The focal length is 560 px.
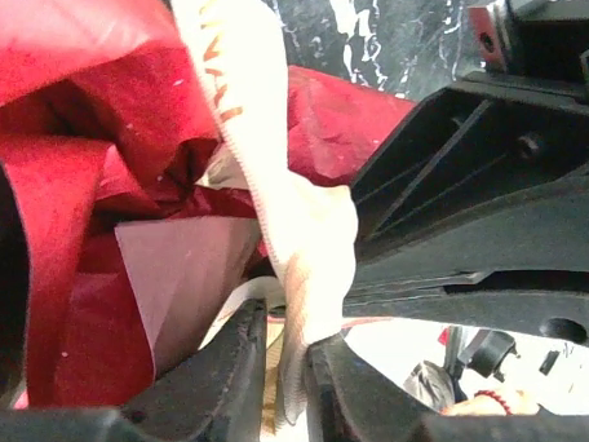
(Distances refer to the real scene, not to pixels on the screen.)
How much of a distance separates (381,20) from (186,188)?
0.538 ft

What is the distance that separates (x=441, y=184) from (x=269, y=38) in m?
0.06

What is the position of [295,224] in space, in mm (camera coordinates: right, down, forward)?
(0, 1, 126)

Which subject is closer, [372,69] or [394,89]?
[372,69]

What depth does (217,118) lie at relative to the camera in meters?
0.13

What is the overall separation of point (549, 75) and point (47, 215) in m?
0.13

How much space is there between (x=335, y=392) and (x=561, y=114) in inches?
3.02

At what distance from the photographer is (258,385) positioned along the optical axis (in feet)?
0.39

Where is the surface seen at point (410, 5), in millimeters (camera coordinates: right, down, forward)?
(59, -110, 291)

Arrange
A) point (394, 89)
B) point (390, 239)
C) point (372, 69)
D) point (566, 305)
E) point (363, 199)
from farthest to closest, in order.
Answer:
1. point (394, 89)
2. point (372, 69)
3. point (363, 199)
4. point (390, 239)
5. point (566, 305)

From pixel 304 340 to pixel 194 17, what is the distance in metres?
0.08

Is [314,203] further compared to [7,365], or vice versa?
[314,203]

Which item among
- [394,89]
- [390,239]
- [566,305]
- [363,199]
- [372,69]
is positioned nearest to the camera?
[566,305]

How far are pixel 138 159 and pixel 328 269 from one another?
5.6cm

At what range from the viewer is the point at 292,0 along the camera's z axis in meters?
0.22

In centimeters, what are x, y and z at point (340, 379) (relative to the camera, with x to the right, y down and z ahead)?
(0.7, 2.6, 8.9)

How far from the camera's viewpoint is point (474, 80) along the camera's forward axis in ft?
0.49

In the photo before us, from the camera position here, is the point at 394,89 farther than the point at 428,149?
Yes

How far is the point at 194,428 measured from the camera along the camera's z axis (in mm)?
65

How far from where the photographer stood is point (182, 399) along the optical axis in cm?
8.0

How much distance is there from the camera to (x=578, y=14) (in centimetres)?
12.9

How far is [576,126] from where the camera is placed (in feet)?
0.38

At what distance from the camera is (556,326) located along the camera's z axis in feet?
0.40
